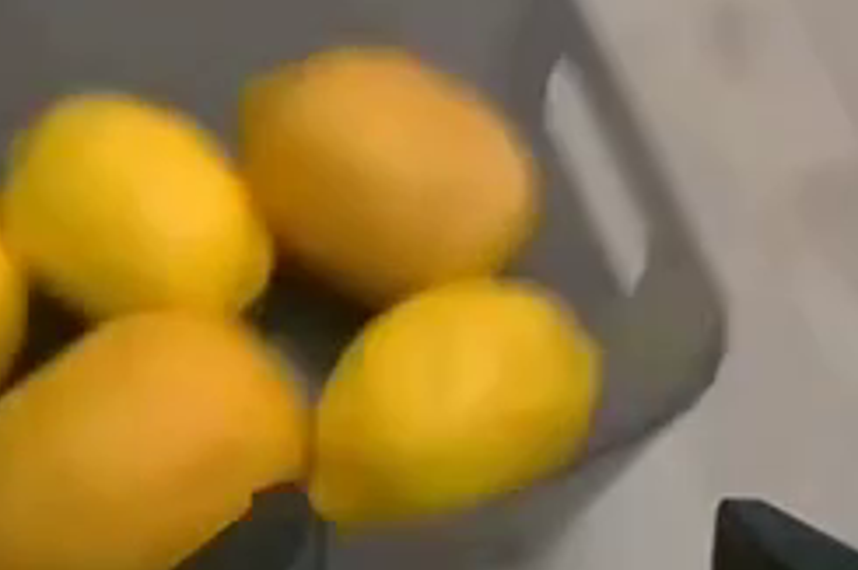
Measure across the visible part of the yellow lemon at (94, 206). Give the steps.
Actual size ≈ 5.5 cm
Edges: (1, 211), (246, 198)
Size in pixels = √((246 - 1)² + (211 - 198)²) = 245 px
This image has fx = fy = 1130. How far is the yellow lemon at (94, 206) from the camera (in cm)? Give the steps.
Depth = focal length × actual size / size in pixels = 1130 × 5.5 / 245 = 25.4 cm
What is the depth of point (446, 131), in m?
0.254
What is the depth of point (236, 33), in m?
0.267
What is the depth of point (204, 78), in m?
0.275
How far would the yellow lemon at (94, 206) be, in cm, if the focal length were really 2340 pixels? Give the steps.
Depth = focal length × actual size / size in pixels = 2340 × 5.5 / 245 = 52.5 cm
